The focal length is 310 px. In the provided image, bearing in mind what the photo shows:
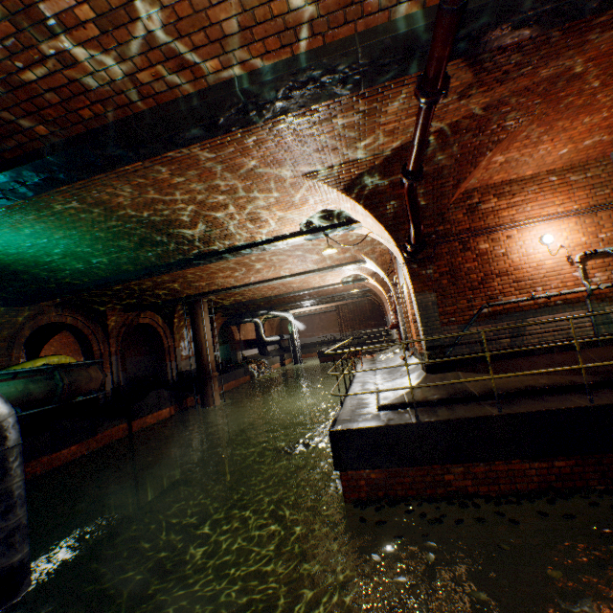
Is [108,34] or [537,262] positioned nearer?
[108,34]

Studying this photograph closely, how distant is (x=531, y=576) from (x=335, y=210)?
24.6ft

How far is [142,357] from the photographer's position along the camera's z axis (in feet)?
67.6

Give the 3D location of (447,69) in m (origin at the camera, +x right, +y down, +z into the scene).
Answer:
(1.69, -2.83, 3.66)

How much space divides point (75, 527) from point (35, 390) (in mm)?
5652

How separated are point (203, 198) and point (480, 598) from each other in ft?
23.5

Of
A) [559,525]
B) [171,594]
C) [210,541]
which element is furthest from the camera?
[210,541]

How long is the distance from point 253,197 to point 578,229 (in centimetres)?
709

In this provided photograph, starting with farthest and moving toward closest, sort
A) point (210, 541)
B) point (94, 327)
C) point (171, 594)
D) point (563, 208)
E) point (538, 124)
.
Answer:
1. point (94, 327)
2. point (210, 541)
3. point (171, 594)
4. point (563, 208)
5. point (538, 124)

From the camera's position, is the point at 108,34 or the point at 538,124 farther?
the point at 538,124

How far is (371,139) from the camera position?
5168 mm

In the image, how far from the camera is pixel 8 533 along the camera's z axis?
13.8 feet

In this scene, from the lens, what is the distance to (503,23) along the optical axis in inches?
115

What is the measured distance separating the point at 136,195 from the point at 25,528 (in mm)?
5457

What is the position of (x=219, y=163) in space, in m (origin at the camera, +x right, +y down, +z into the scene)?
(-1.41, -2.33, 5.00)

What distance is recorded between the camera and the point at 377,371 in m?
10.5

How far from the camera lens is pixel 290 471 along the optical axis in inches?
650

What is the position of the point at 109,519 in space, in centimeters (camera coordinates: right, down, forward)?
(-747, 809, 1163)

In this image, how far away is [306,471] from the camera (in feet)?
53.0

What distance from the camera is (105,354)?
591 inches

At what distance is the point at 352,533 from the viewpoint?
17.1 feet

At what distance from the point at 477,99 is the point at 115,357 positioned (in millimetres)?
17224

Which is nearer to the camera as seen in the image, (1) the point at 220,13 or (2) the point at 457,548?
(1) the point at 220,13
